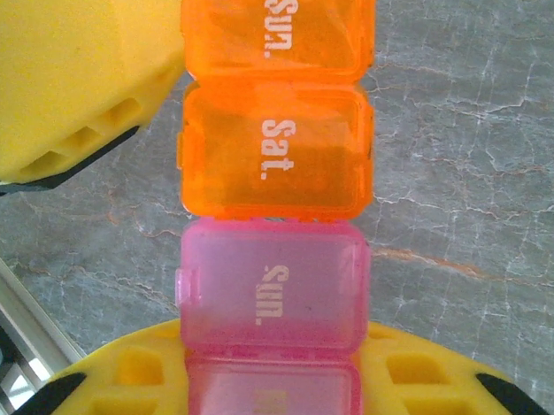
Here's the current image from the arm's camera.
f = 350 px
Of the grey table at column 453, row 173 and the containers at column 274, row 192, the shallower in depth is the containers.
Looking through the camera, point column 222, row 138 is about 7cm away.
The estimated depth of point column 513, row 128 from the camera is 18cm.
